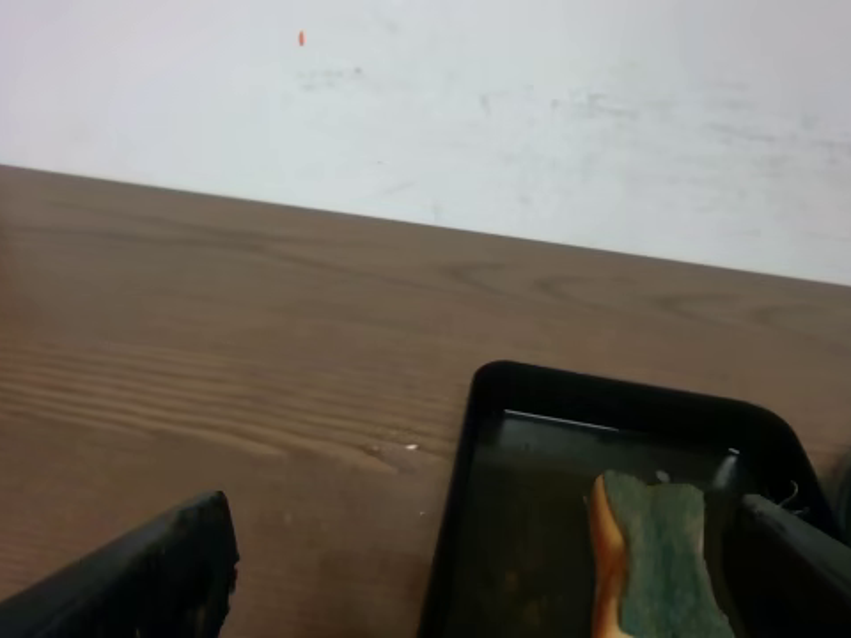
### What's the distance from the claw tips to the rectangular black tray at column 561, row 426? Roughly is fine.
roughly 0.27 m

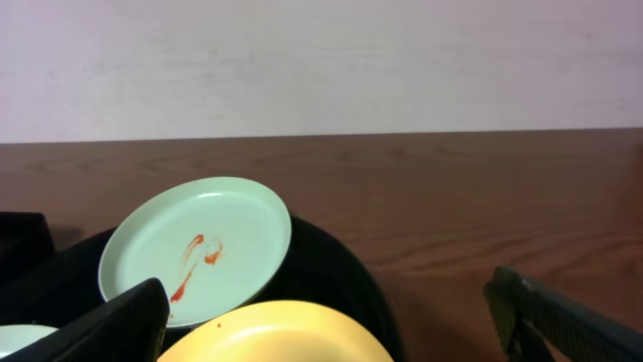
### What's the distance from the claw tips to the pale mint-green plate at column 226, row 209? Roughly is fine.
roughly 0.29 m

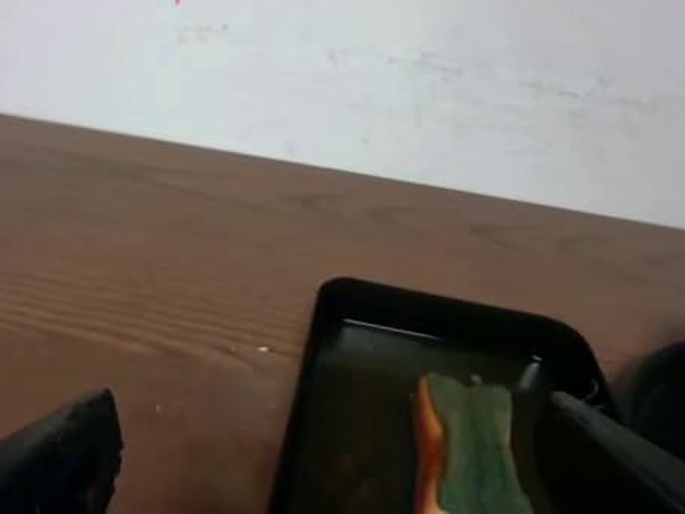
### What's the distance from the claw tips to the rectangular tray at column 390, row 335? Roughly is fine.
roughly 0.27 m

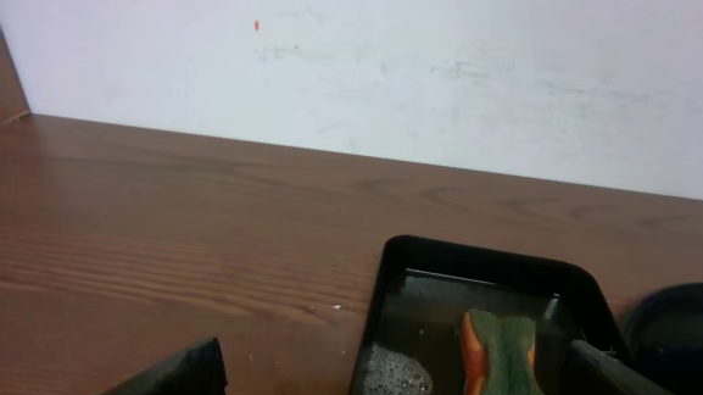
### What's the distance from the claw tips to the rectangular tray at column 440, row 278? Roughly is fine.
roughly 0.28 m

